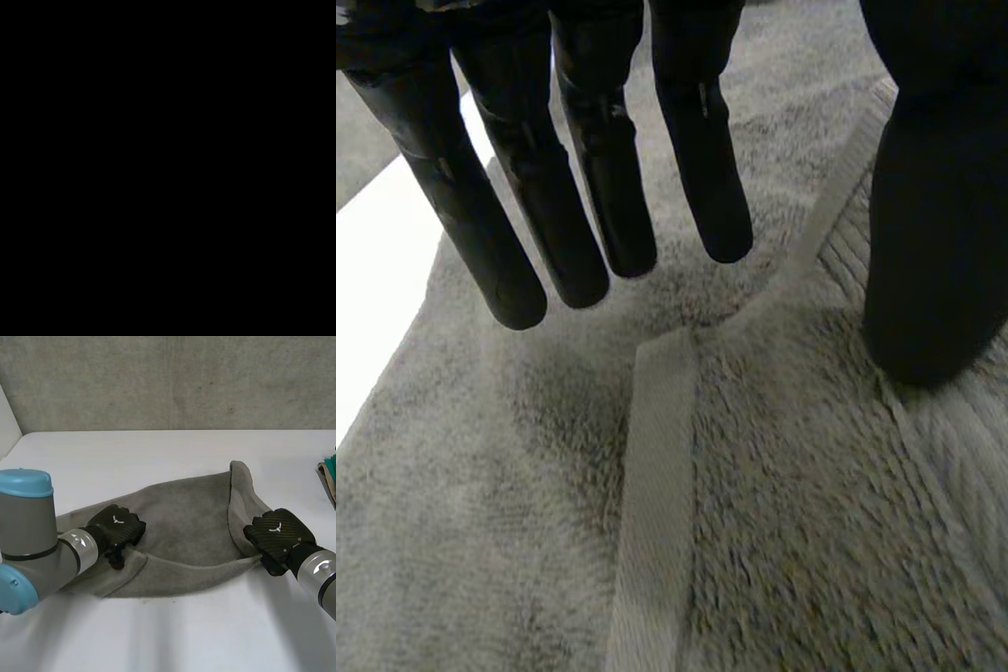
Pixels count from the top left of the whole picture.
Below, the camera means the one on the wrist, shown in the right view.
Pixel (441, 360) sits 24.5 cm from the camera.
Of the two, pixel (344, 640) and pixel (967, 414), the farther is pixel (344, 640).
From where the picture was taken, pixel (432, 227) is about 37.3 cm away.
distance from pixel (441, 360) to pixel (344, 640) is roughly 11.4 cm
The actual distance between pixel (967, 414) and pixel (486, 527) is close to 14.1 cm.
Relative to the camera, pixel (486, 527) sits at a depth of 17.1 cm.
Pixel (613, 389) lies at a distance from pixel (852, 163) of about 12.2 cm.
